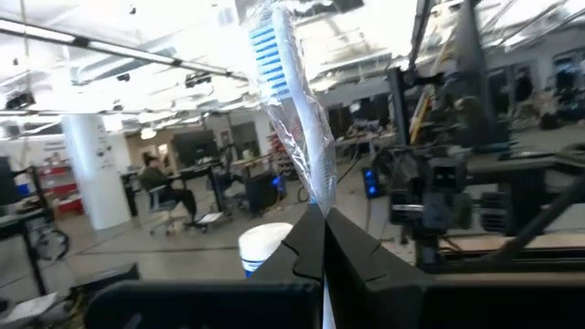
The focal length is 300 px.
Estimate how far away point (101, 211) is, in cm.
440.1
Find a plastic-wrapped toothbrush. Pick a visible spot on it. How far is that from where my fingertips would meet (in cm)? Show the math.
Where the fingertips would meet: pixel (322, 219), depth ≈ 11.0 cm
Plastic-wrapped toothbrush: pixel (293, 109), depth ≈ 10.3 cm
Ahead = object depth - fingertip depth = 10.3 - 11.0 = -0.7 cm
Right of the fingertips ≈ -1.1 cm
Down from the fingertips ≈ -3.9 cm
Straight-line distance = √(ahead² + right² + down²) = √((-0.7)² + (-1.1)² + (-3.9)²) = 4.1 cm
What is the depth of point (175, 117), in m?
4.844
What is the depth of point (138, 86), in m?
4.715
